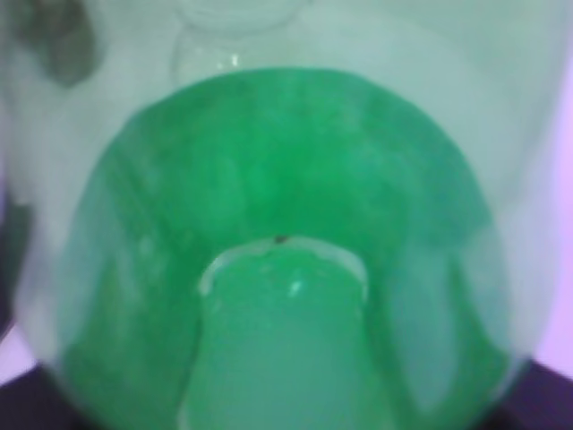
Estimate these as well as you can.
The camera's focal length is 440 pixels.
[request] Figure out whether the spot at pixel (515, 57) or the spot at pixel (552, 330) is nearer the camera.
A) the spot at pixel (552, 330) B) the spot at pixel (515, 57)
[reply] A
[request] Work out how far the spot at pixel (2, 359) is from the spot at pixel (548, 110).
A) 24.5 inches B) 50.5 inches C) 11.9 inches
[reply] C
[request] Tell me if the spot at pixel (525, 55) is beyond 30 inches from the camera.
A) No B) Yes
[reply] A
